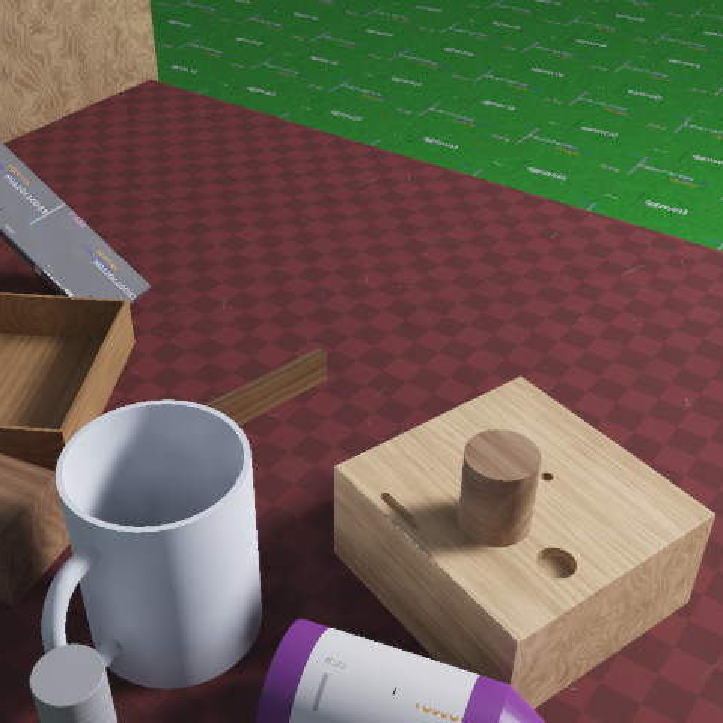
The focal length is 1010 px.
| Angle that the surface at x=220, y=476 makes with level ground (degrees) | 90 |
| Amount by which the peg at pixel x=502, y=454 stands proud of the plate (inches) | 1.7 |
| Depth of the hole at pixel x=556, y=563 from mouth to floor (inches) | 0.3 |
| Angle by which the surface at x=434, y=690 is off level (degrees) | 2 |
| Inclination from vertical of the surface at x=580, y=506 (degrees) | 90 |
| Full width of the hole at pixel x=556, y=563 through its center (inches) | 0.8 |
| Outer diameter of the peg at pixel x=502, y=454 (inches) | 1.4 |
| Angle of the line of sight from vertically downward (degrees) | 53 |
